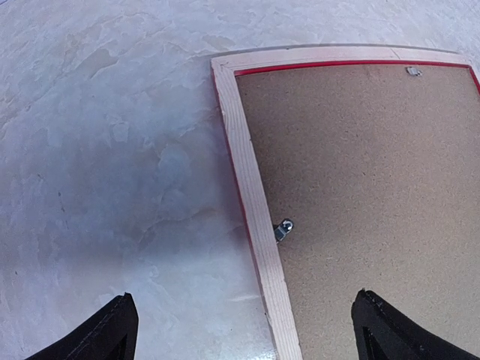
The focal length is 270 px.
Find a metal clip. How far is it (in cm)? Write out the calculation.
Location: (280, 230)
Edges: (274, 235), (292, 223)
Span in pixels = √((292 - 274)² + (235 - 223)²) = 22 px
Actual span ≈ 1.6 cm
Distance from the camera = focal length · actual span / span in pixels = 270 · 1.6 / 22 = 19.6 cm
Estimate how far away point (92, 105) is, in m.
0.191
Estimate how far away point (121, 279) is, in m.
0.170
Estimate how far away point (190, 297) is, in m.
0.173
